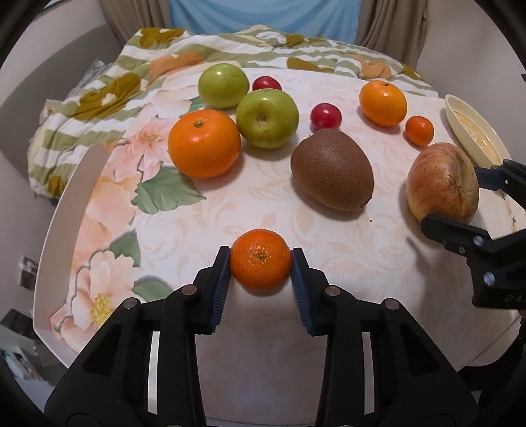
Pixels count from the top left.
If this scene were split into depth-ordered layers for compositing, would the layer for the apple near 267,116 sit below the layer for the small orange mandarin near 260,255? Yes.
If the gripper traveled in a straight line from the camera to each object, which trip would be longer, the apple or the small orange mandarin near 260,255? The apple.
